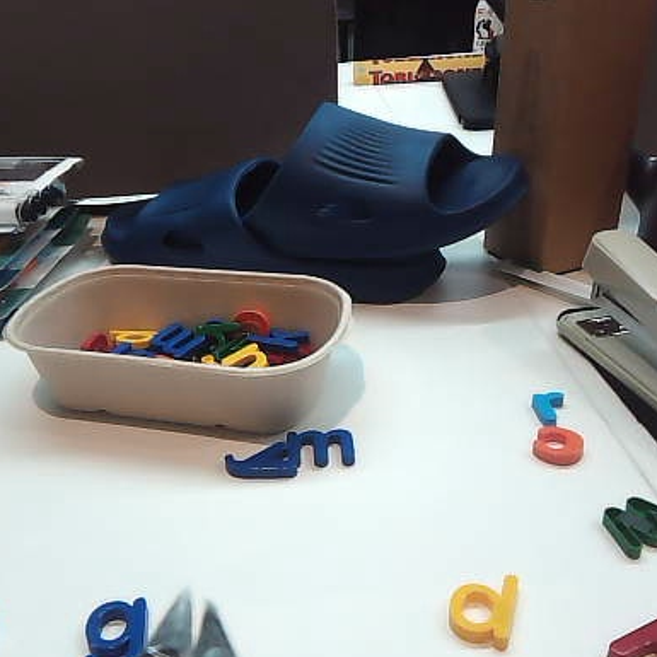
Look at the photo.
<question>If the arm carries something sideways from the dark blue slipper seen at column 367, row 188 to the stapler, which direction does it move across the picture, left or right?</question>
<answer>right</answer>
<question>Suppose you stand behind the camera facing the same way. Which shoulder, right or left, is the stapler closer to?</question>
<answer>right</answer>
<question>Sweeping left in the camera image, does the gripper travel away from or toward the dark blue slipper?</question>
<answer>away from</answer>
<question>If this picture were rotated 90 degrees clockwise, which of the stapler or the dark blue slipper would be further left?</question>
<answer>the stapler</answer>
<question>Using top-left origin pixel coordinates, which of the stapler or the dark blue slipper has the minimum vertical coordinate?</question>
<answer>the dark blue slipper</answer>
